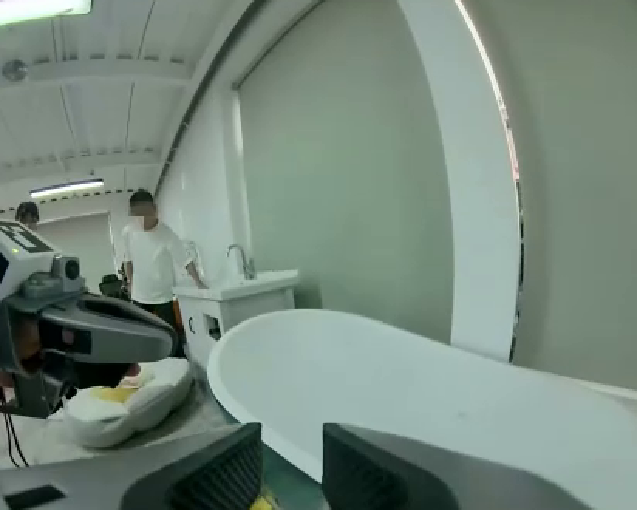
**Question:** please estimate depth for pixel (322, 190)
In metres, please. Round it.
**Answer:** 1.30 m

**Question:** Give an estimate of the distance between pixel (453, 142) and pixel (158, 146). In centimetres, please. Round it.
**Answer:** 375 cm

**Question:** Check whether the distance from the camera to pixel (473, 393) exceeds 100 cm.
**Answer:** no

